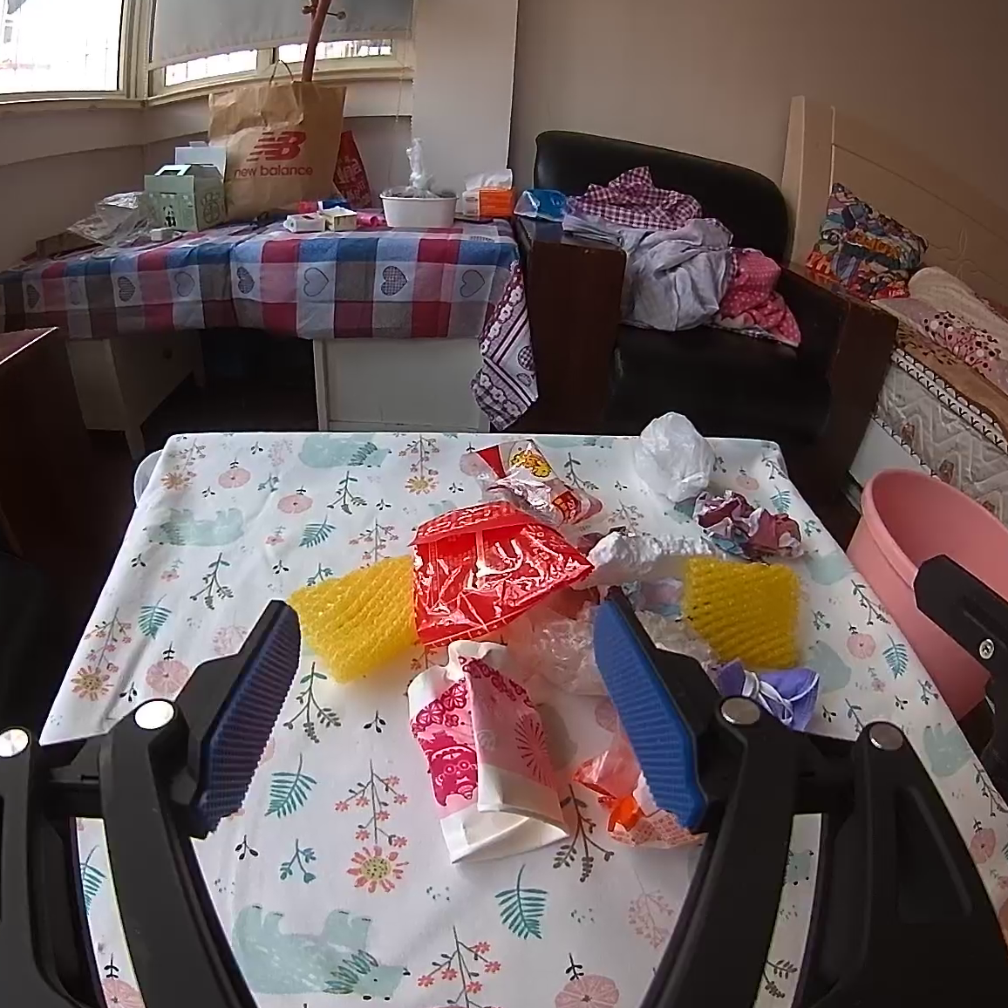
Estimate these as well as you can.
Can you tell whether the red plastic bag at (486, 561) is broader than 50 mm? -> yep
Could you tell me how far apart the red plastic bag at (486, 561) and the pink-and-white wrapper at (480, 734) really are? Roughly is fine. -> 91 mm
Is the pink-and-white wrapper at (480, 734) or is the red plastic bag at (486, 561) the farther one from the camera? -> the red plastic bag
